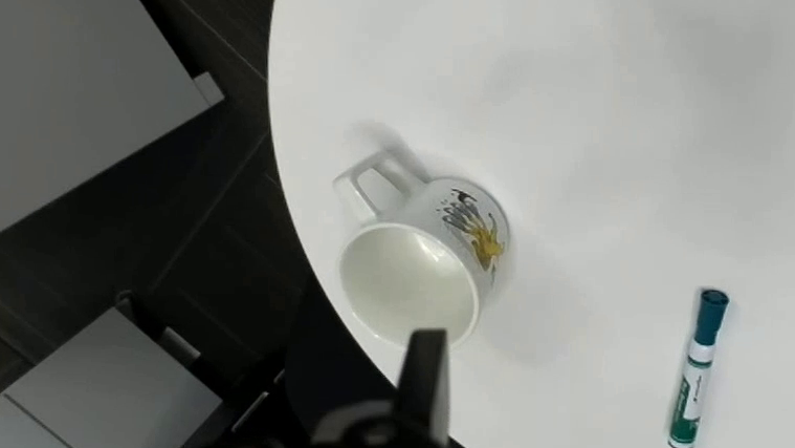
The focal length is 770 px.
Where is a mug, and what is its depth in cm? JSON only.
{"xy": [425, 233], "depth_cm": 44.4}
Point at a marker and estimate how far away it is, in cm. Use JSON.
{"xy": [714, 298], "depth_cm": 49.8}
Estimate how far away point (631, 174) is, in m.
0.479
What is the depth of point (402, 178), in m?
0.498
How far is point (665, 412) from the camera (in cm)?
56.9
